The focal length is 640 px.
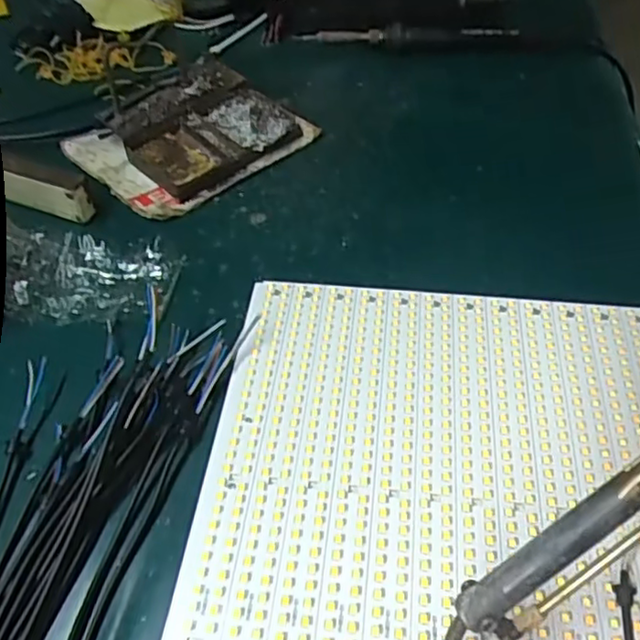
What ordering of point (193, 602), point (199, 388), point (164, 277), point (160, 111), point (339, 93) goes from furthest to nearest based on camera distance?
point (339, 93) → point (160, 111) → point (164, 277) → point (199, 388) → point (193, 602)

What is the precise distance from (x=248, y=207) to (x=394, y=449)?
0.20 m

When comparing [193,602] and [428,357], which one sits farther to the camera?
[428,357]

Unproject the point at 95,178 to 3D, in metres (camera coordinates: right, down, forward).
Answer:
(-0.151, -0.095, 0.431)

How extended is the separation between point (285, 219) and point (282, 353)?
0.368 feet

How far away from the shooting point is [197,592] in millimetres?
257

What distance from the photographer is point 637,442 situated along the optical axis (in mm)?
296

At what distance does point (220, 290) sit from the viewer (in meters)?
0.37

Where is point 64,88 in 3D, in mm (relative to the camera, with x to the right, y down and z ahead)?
(-200, -182, 502)

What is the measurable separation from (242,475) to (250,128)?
0.852 ft

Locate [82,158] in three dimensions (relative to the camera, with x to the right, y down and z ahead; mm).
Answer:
(-165, -112, 446)

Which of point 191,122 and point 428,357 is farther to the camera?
point 191,122

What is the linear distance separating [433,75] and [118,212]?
27.6 cm

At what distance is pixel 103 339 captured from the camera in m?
0.34

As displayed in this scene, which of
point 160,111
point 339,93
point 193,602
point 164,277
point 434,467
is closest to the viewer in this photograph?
point 193,602

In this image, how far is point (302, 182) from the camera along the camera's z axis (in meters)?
0.44

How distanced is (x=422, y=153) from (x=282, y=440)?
25.1cm

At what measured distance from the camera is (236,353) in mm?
336

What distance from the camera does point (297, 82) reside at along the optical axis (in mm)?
515

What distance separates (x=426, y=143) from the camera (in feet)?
1.52

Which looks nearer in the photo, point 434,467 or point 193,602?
point 193,602

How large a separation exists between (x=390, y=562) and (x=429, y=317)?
0.14 meters

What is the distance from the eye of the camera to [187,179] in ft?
1.37
